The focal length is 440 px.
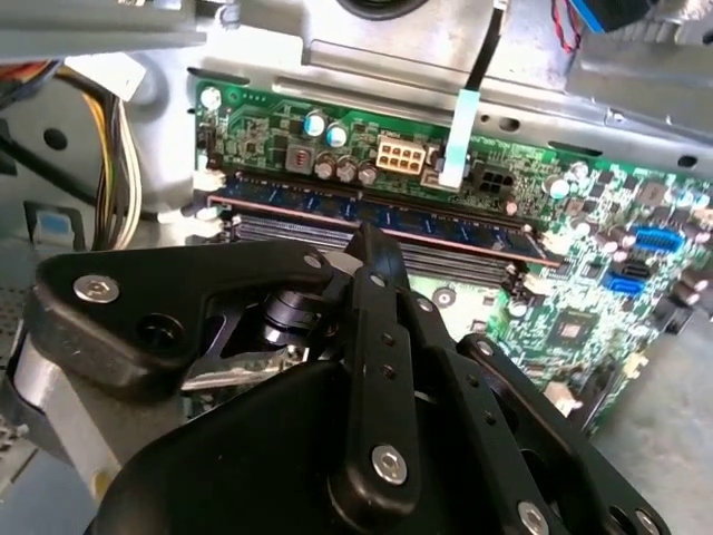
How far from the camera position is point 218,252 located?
3.75 inches

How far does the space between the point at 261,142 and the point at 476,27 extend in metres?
0.100

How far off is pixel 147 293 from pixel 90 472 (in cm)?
2.8

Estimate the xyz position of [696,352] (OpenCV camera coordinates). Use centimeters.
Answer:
(16.7, 4.2, 21.3)

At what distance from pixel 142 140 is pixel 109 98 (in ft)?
0.076

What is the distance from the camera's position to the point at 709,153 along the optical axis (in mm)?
197

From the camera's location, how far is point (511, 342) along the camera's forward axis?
23.6 cm

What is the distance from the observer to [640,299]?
223 mm

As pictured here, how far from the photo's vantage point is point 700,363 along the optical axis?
21.0 cm

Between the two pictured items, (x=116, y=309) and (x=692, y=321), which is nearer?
(x=116, y=309)

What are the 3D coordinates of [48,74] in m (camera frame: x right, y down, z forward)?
(-0.096, -0.060, 0.137)

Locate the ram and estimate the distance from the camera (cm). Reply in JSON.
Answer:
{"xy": [379, 215], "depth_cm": 17.5}

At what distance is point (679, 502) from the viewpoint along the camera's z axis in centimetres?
21.1

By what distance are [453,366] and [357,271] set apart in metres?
0.042

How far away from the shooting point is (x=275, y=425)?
0.069 metres

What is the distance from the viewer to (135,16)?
121mm

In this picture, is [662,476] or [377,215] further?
[662,476]

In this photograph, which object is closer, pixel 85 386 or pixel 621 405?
pixel 85 386
